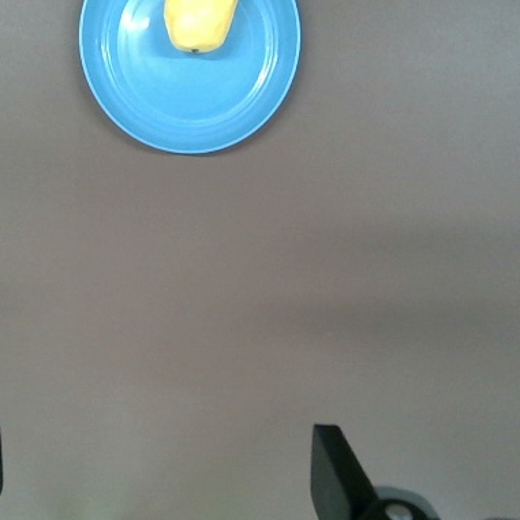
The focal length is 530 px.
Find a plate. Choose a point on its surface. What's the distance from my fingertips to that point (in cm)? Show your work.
Where the fingertips would meet: at (161, 436), depth ~ 16.4 cm
Plate: at (179, 101), depth ~ 50.4 cm
Ahead = object depth - fingertip depth = 50.4 - 16.4 = 34.0 cm
Right of the fingertips ~ -0.5 cm
Down from the fingertips ~ -19.5 cm
Distance = sqrt(ahead**2 + right**2 + down**2) = sqrt(34.0**2 + (-0.5)**2 + (-19.5)**2) = 39.2 cm
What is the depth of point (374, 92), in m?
0.50
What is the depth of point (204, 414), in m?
0.60
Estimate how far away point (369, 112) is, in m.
0.51
